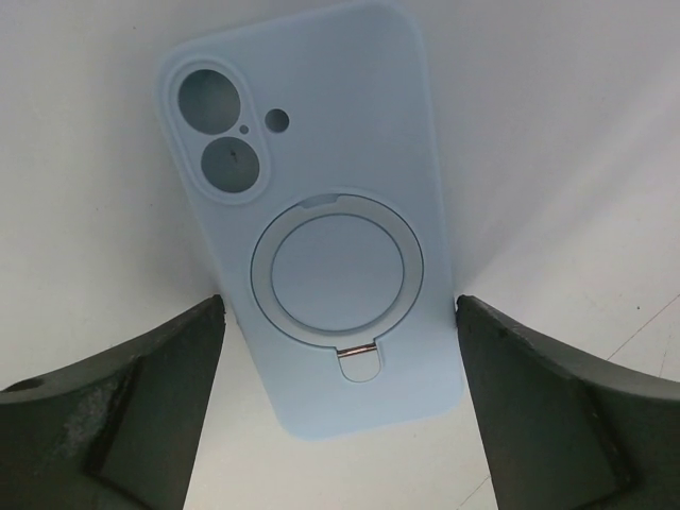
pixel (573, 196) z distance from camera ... 5.5 in.
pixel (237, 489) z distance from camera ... 7.7 in.
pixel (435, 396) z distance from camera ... 6.7 in.
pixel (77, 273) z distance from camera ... 5.5 in.
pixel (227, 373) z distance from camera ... 6.4 in.
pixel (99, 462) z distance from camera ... 2.9 in.
